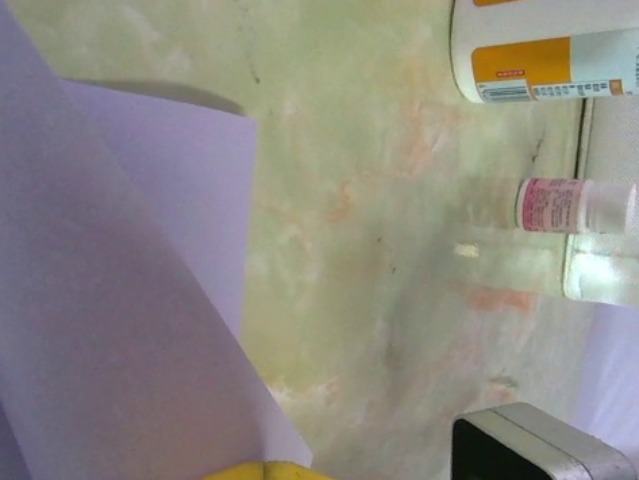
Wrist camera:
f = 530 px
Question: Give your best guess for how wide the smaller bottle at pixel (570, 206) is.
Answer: 2.7 cm

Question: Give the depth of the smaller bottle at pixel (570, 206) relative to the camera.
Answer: 26.9 cm

